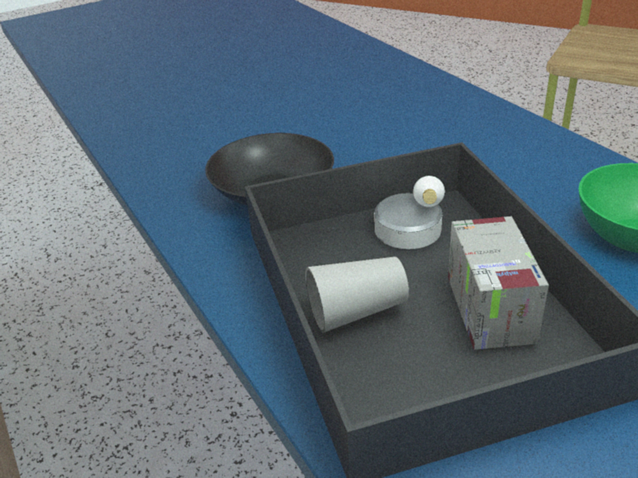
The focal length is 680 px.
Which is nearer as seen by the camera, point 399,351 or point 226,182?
point 399,351

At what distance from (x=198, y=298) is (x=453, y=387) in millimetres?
314

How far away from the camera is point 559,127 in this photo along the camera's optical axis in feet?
3.570

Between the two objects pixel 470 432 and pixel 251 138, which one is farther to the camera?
pixel 251 138

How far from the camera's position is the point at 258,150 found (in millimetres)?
1028

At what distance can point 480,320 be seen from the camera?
671mm

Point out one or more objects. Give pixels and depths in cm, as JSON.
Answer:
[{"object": "bulb", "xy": [428, 191], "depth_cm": 81.3}, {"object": "bowl", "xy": [265, 162], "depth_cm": 102.6}, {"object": "cup", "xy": [354, 290], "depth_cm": 70.2}, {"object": "box", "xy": [496, 283], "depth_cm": 65.6}]

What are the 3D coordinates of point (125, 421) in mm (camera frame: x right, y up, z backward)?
(-466, -441, -1632)

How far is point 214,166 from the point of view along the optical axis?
3.211 ft

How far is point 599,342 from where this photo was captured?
2.279 feet

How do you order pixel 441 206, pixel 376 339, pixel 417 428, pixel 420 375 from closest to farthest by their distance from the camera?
pixel 417 428 < pixel 420 375 < pixel 376 339 < pixel 441 206

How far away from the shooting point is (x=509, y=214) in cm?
82.0

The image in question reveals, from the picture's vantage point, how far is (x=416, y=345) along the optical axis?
0.712 metres

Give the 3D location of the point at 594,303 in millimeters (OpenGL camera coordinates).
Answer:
(280, -65, -688)

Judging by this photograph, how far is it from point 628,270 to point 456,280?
0.714 feet

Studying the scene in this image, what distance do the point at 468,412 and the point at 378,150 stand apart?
566 millimetres

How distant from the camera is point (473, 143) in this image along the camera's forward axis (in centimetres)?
106.2

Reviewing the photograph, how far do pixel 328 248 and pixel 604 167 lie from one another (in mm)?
369
